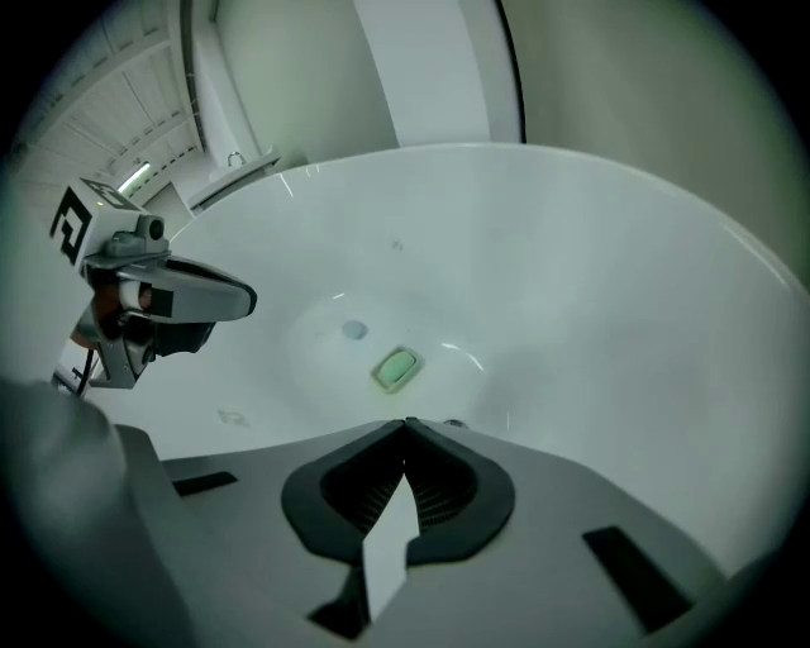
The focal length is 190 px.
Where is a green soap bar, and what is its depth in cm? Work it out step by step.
Location: (398, 365)
Endpoints: (380, 382), (409, 353)
Size in pixels = √((409 − 380)² + (382 − 353)²) = 41 px
Real size ≈ 10.1 cm
Depth = focal length × real size ÷ size in pixels = 190 × 10.1 ÷ 41 = 46.8 cm
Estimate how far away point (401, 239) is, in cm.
42.7
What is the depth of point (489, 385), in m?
0.392
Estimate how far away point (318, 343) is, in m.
0.588
